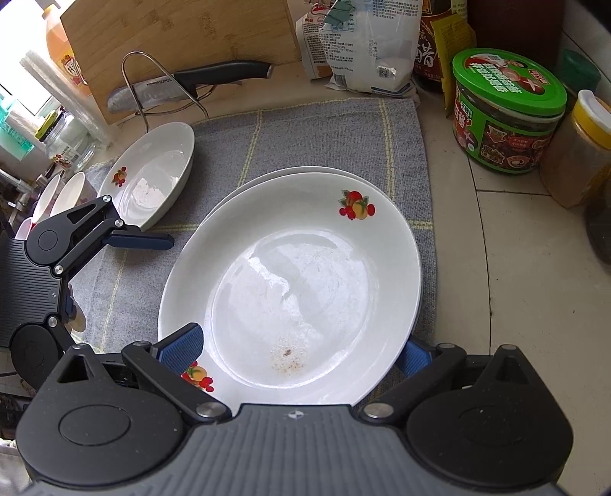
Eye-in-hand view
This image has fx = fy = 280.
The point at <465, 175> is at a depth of 20.3 centimeters.
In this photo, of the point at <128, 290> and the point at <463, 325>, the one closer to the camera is the point at <463, 325>.
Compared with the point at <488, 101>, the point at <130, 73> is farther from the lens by 14.6 centimeters.
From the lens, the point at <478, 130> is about 17.2 centimeters away.
